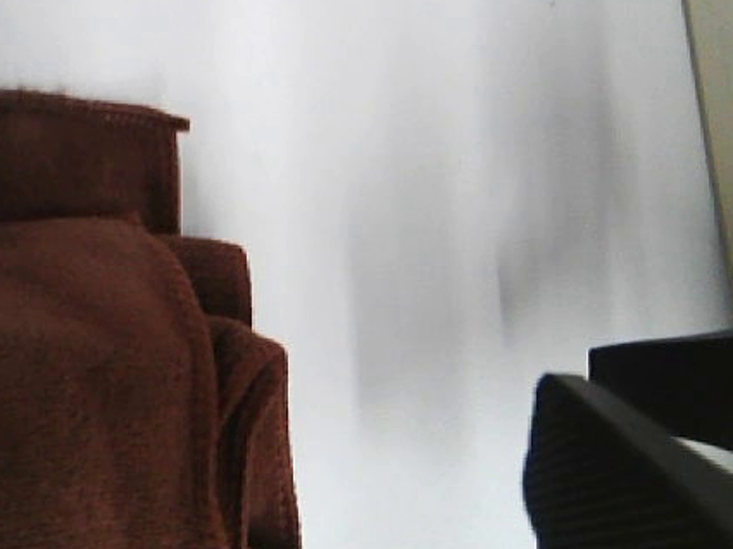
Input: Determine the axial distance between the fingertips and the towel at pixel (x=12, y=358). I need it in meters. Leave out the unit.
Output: 0.04
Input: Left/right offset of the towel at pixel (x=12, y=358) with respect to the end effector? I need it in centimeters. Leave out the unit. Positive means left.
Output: 4
